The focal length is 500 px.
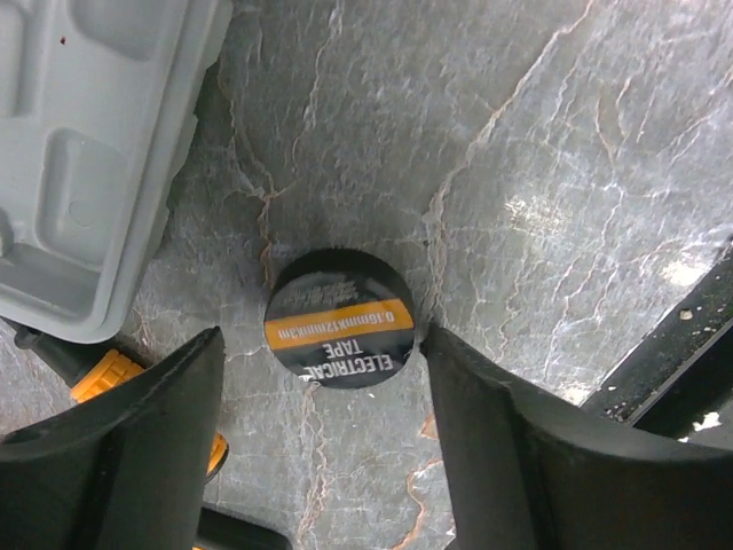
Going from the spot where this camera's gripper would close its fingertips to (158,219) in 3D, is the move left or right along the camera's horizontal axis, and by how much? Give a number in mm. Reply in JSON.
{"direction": "left", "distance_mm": 40}

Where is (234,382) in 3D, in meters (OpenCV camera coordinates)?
(-0.046, 0.037, 0.169)

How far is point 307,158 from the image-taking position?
12.5 cm

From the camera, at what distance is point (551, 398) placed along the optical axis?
0.095m

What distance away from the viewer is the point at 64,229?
12.9 cm

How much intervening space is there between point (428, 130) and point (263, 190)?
4.5 cm

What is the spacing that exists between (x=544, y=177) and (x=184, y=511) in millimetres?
113

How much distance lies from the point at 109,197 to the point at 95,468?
8.0 cm

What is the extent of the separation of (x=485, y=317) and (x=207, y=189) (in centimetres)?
8.6

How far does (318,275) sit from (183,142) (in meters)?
0.046

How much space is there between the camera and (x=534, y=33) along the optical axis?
10.7cm

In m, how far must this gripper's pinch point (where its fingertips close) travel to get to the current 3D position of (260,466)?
0.079

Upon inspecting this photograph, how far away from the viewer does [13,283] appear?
12.3cm

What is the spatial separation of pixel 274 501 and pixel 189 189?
140mm

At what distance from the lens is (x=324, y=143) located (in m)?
0.122

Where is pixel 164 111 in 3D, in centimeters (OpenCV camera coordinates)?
(-4.0, -3.2, 9.5)

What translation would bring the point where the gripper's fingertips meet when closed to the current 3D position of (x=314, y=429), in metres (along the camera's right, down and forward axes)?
(-0.007, 0.037, 0.031)

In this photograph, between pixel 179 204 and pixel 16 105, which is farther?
pixel 179 204

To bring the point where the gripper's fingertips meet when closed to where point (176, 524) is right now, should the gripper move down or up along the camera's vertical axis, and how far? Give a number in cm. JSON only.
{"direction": "down", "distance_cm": 3.2}

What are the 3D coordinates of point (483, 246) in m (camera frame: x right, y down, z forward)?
(0.031, -0.007, 0.135)

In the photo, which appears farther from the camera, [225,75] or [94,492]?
[225,75]

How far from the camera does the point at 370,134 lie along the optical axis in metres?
0.121

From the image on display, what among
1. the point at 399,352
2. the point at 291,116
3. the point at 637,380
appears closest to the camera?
the point at 291,116

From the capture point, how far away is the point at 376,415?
6.81 inches

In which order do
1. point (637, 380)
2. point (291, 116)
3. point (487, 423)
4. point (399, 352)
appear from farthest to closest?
1. point (637, 380)
2. point (399, 352)
3. point (291, 116)
4. point (487, 423)

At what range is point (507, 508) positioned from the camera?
8.6 centimetres
